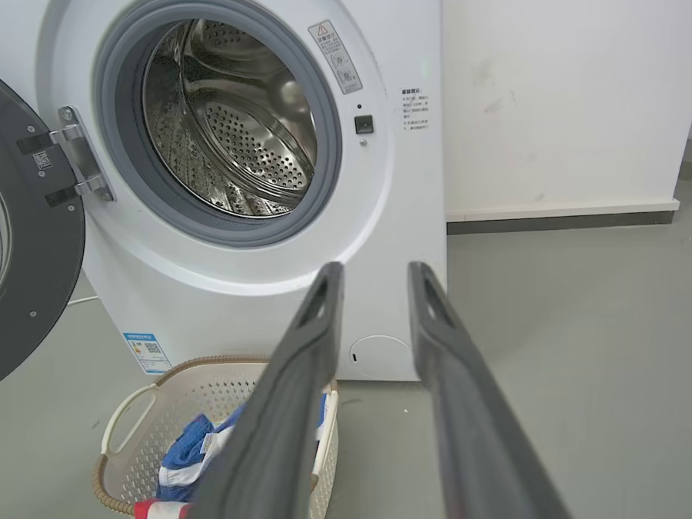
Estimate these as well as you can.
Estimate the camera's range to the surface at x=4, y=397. 857 mm
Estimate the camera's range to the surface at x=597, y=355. 689 mm
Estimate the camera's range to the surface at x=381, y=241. 529 mm
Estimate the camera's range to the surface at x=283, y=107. 845 mm
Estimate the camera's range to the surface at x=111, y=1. 446 mm
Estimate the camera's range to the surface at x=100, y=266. 653 mm
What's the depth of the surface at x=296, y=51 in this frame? 434 mm
